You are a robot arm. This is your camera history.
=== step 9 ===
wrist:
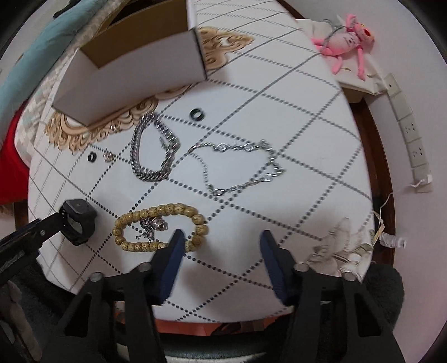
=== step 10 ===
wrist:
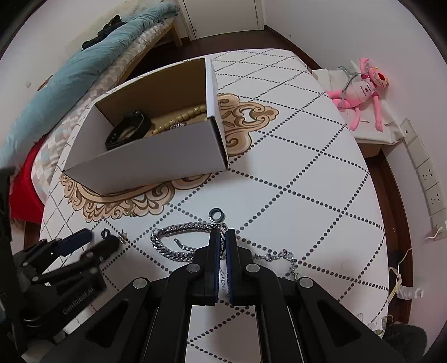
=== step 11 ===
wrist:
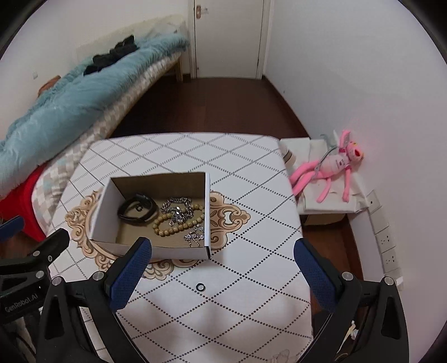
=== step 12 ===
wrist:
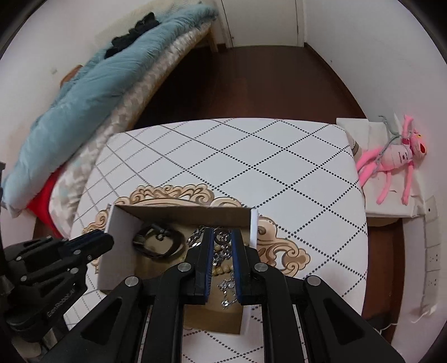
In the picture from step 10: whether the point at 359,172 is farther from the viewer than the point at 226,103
no
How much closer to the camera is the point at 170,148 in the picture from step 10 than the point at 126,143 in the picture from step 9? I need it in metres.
0.029
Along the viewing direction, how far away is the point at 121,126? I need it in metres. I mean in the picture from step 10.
0.210
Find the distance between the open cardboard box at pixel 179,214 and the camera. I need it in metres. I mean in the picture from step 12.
0.191
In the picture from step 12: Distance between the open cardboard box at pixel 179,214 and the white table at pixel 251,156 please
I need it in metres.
0.142
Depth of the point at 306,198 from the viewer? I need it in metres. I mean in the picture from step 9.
0.137
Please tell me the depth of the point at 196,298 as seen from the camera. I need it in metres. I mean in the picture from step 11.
0.214
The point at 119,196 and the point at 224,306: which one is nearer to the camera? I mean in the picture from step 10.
point at 224,306
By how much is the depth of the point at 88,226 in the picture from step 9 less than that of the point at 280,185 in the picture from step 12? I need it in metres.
0.099
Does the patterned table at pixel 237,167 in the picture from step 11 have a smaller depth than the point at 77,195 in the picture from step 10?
no
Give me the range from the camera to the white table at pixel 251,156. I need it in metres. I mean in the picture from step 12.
0.262
